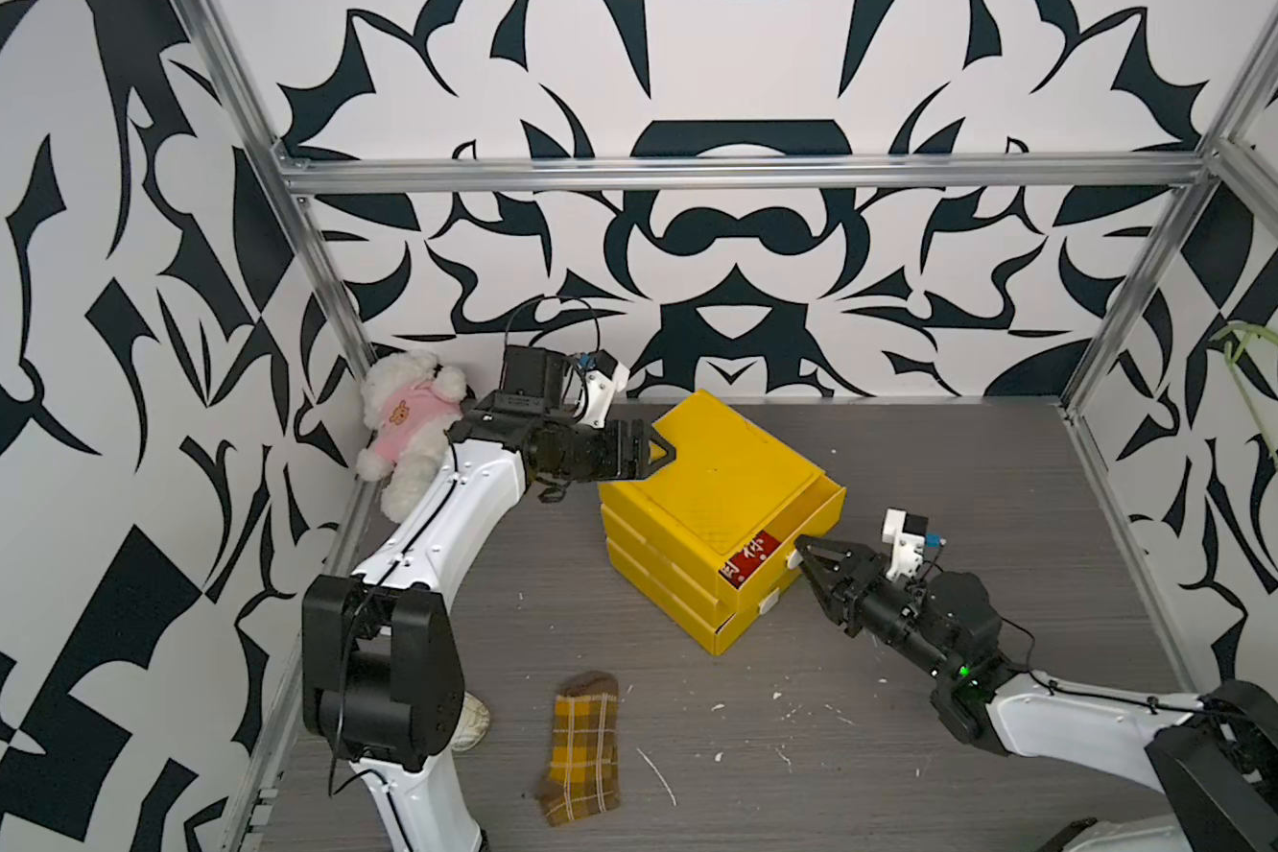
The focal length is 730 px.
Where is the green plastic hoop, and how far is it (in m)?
(1253, 332), 0.847 m
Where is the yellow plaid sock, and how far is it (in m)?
(583, 780), 0.832 m
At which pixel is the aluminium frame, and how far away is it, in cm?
(1217, 170), 90.5 cm
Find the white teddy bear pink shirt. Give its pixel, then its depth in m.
(410, 400), 1.093 m
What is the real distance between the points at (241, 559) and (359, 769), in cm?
49.8
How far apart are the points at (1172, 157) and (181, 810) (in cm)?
142.7
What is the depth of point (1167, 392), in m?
1.046
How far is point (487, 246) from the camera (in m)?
1.041
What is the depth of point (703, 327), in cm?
115.7
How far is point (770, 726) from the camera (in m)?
0.887
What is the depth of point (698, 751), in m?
0.868
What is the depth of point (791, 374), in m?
1.231
